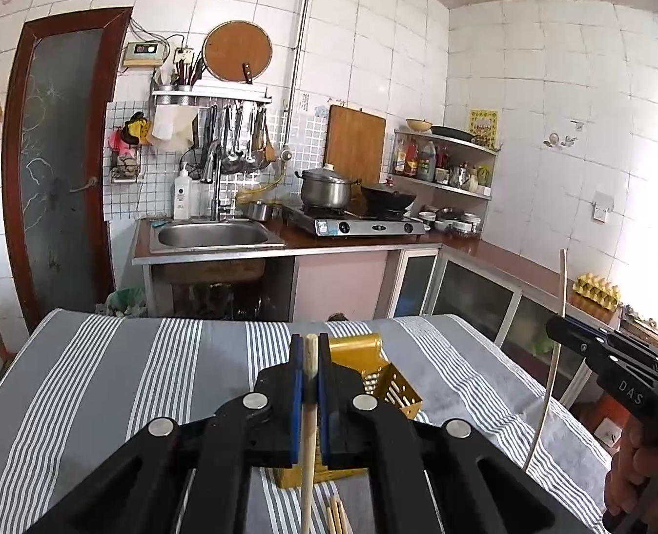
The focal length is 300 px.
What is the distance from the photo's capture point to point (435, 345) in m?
0.630

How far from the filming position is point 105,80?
3.031ft

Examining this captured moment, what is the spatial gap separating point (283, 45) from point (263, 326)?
1.529 metres

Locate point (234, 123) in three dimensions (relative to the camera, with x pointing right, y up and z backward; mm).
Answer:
(-457, 717, -1322)

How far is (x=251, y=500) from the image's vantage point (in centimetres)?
26.0

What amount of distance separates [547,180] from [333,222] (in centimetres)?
144.9

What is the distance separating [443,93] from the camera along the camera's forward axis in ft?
6.714

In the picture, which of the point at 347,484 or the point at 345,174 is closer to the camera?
the point at 347,484

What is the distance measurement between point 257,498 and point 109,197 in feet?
4.826

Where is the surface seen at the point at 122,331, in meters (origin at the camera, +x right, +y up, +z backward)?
(-0.399, -0.126, -0.477)

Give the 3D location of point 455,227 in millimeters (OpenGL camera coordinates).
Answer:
(819, 251, -1816)

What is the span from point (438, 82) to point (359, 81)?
32.50 inches

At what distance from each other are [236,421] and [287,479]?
0.293 meters

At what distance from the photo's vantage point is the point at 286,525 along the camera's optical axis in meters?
0.236

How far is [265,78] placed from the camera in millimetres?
1350

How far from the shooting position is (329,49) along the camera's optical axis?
146.0 cm

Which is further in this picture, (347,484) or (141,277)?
(141,277)

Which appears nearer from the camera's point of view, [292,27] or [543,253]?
[292,27]

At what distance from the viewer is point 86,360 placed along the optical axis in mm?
376

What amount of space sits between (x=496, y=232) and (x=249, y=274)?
167.4 cm

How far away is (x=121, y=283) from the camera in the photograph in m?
1.329

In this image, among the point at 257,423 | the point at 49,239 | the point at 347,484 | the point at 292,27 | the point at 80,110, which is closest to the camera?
the point at 257,423

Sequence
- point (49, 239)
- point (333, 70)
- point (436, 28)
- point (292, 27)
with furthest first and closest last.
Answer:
point (436, 28), point (333, 70), point (292, 27), point (49, 239)
